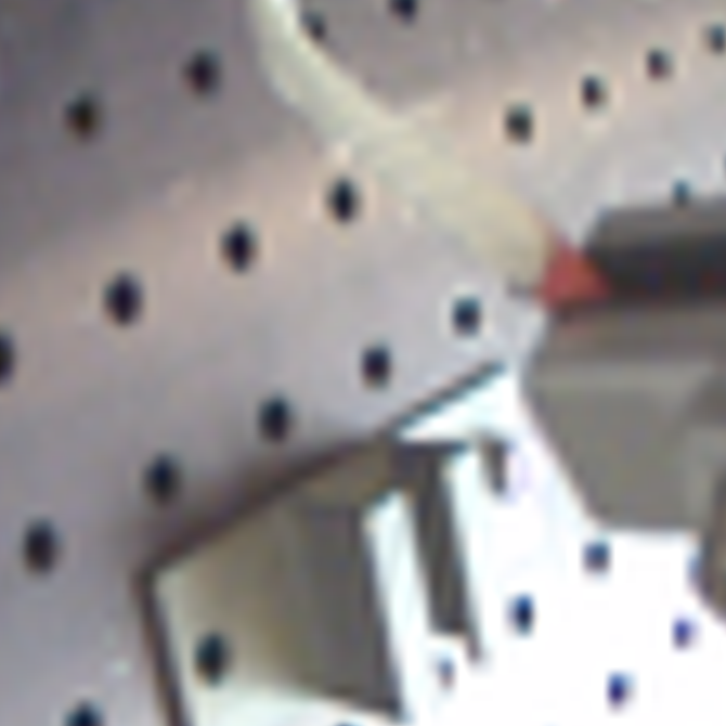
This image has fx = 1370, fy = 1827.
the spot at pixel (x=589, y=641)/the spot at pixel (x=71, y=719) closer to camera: the spot at pixel (x=71, y=719)
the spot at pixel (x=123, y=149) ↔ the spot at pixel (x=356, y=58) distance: 5 cm
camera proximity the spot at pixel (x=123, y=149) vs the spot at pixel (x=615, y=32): the spot at pixel (x=123, y=149)
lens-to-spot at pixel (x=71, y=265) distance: 22 cm
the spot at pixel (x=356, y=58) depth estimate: 26 cm
